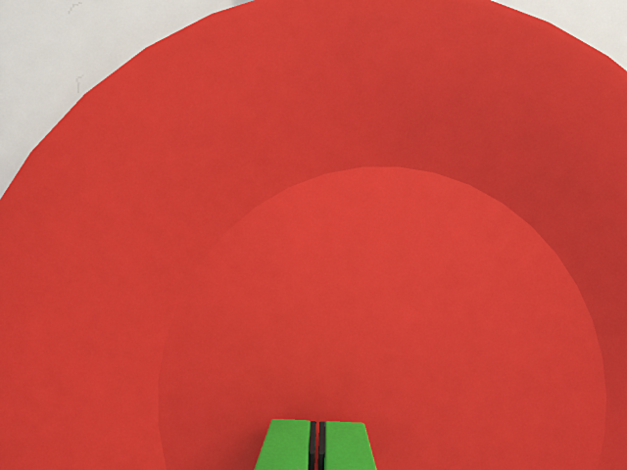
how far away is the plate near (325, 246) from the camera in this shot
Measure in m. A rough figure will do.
approximately 0.16 m
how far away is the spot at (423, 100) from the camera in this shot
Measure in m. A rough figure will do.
approximately 0.16 m
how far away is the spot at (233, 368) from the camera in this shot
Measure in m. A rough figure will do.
approximately 0.15 m
